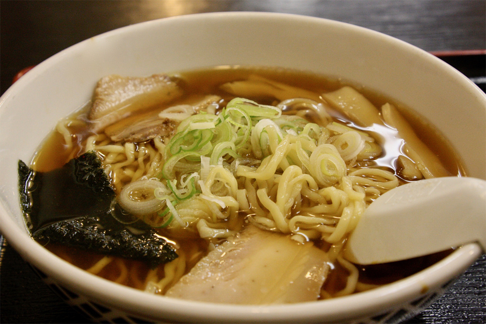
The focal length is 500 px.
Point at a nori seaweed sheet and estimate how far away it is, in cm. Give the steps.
Position in the image: (84, 212)
Endpoints: (18, 173), (171, 260)
Span in the image = sqrt((171 - 18)**2 + (260 - 173)**2) = 176 px
Actual span ~ 7.0 cm
Depth = focal length * actual span / span in the image = 500 * 7.0 / 176 = 19.9 cm
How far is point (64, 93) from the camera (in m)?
0.236
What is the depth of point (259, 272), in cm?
17.6
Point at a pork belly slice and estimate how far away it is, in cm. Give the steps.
Position in the image: (256, 271)
Endpoints: (167, 291), (327, 263)
Span in the image = sqrt((327 - 167)**2 + (291 - 263)**2) = 162 px
Actual span ~ 5.8 cm
Depth = focal length * actual span / span in the image = 500 * 5.8 / 162 = 17.9 cm
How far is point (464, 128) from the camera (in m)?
0.211
